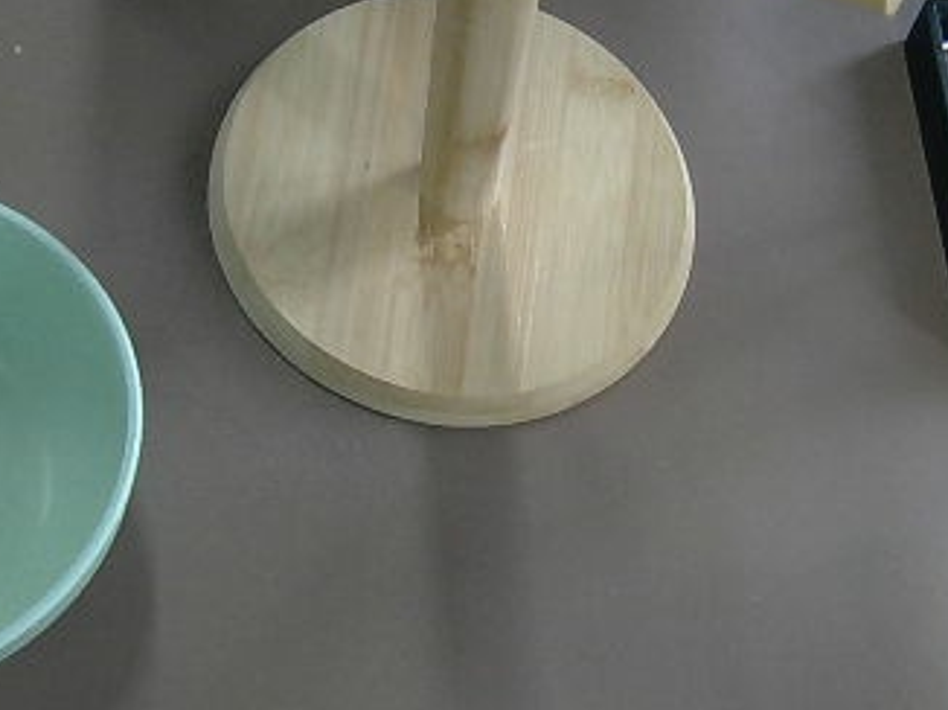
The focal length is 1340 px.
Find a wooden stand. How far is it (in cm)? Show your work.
Pixel: (452, 205)
Endpoints: (366, 0), (692, 234)
Apparent size = sqrt((692 - 366)^2 + (234 - 0)^2) = 401 px
Actual size: about 12.8 cm
Distance = focal length * actual size / apparent size = 1340 * 12.8 / 401 = 42.8 cm
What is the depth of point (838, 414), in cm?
41.9
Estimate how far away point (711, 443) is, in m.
0.408
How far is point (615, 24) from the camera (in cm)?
45.5
